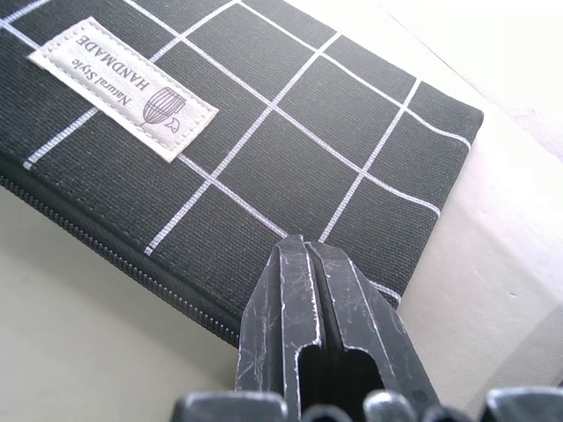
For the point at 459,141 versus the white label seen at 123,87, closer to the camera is the white label seen at 123,87.
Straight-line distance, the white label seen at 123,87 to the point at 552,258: 17.0 centimeters.
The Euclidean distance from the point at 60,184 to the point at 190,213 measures 3.6 centimeters.
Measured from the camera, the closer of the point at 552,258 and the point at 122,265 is the point at 122,265.
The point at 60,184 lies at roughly 9.4 centimeters from the camera.
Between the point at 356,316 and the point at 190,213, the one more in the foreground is the point at 356,316.
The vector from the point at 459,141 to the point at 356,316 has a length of 11.3 centimeters.
